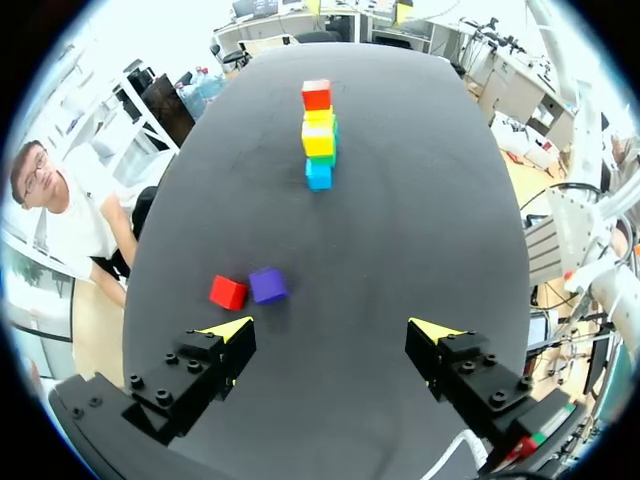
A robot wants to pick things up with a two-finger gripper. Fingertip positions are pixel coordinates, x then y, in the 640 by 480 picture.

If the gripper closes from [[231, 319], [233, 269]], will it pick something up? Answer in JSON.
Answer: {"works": true}

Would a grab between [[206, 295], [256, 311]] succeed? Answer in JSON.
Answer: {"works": true}

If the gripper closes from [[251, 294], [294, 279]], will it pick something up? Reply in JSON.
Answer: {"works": true}

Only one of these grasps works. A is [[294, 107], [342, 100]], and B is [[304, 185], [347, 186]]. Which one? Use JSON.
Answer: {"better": "A", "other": "misses"}

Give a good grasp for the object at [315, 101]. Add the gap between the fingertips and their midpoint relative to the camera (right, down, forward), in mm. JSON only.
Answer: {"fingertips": [[301, 105], [337, 105]], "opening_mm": 45, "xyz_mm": [-13, -173, 219]}

